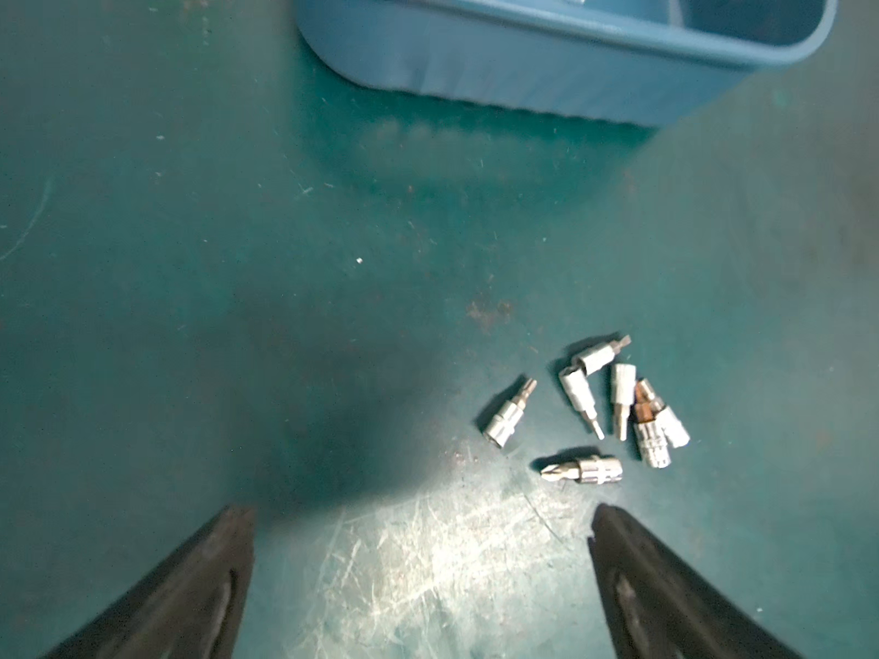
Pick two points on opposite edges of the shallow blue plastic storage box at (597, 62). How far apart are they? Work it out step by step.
True size ≈ 18.7 cm
Edges: (326, 62), (793, 62)
Apparent size = 793 - 326 = 467 px
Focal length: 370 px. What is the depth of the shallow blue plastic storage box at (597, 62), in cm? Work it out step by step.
Distance from the camera = focal length × true size / apparent size = 370 × 18.7 / 467 = 14.8 cm
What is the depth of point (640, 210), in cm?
19.7
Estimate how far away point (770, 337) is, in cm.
20.6
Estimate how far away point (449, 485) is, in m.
0.157
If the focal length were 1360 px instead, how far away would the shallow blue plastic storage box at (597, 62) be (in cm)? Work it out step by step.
Distance from the camera = focal length × true size / apparent size = 1360 × 18.7 / 467 = 54.5 cm
